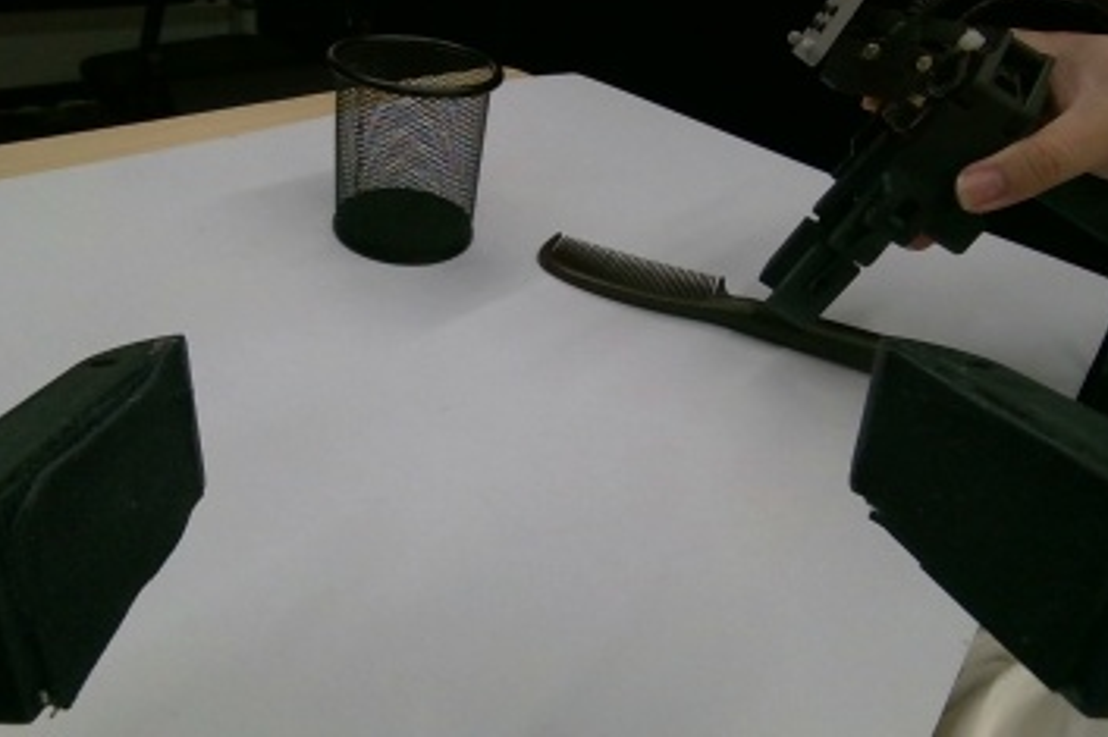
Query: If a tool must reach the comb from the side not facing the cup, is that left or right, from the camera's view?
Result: Right
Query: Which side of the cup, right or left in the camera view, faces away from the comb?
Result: Left
